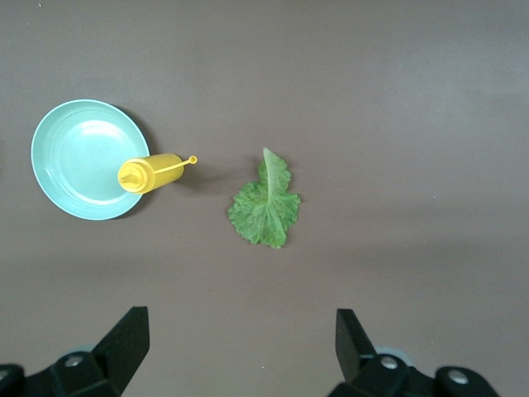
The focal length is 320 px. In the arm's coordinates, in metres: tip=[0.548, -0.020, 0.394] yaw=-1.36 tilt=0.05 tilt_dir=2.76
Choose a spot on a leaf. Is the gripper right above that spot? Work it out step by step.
Leaf: pixel (263, 211)
Where the gripper would land: (264, 198)
Offset right in the image ≈ -0.003 m
Offset up in the image ≈ -0.022 m
Image right, in the arm's axes = (cos(yaw), sin(yaw)) = (cos(-1.36), sin(-1.36)) = (0.209, -0.978)
Image up, in the arm's axes = (-sin(yaw), cos(yaw)) = (0.978, 0.209)
Move = offset right * image right + offset up * image up = -0.003 * (0.209, -0.978) + (-0.022) * (0.978, 0.209) = (-0.022, -0.002) m
New position = tip + move = (0.548, -0.020) + (-0.022, -0.002) = (0.526, -0.022) m
Distance to move = sqrt((-0.022)^2 + (-0.002)^2) = 0.022 m
Lined up (within 0.02 m)? 0.022 >= 0.02, so no
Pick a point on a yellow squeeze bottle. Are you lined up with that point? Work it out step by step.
Yellow squeeze bottle: pixel (142, 174)
Where the gripper would land: (264, 198)
Offset right in the image ≈ -0.149 m
Offset up in the image ≈ 0.055 m
Image right, in the arm's axes = (cos(yaw), sin(yaw)) = (cos(-1.36), sin(-1.36)) = (0.209, -0.978)
Image up, in the arm's axes = (-sin(yaw), cos(yaw)) = (0.978, 0.209)
Move = offset right * image right + offset up * image up = -0.149 * (0.209, -0.978) + 0.055 * (0.978, 0.209) = (0.023, 0.157) m
New position = tip + move = (0.548, -0.020) + (0.023, 0.157) = (0.571, 0.137) m
Distance to move = sqrt(0.023^2 + 0.157^2) = 0.159 m
Lined up (within 0.02 m)? 0.159 >= 0.02, so no
